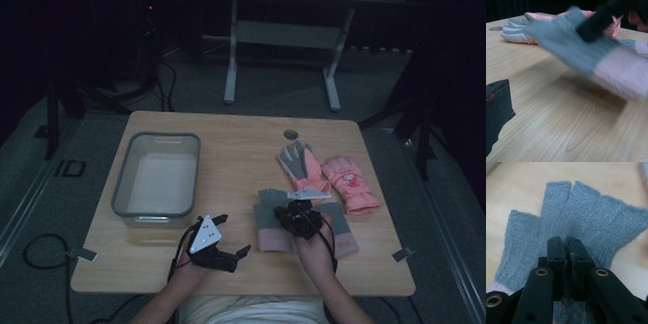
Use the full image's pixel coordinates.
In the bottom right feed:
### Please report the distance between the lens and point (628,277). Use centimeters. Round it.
17

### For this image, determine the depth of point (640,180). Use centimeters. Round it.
24

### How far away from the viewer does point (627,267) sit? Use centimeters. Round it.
17

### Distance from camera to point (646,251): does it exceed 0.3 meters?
Nope

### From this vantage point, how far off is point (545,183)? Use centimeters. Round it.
24

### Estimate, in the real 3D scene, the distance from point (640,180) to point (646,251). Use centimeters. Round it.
12

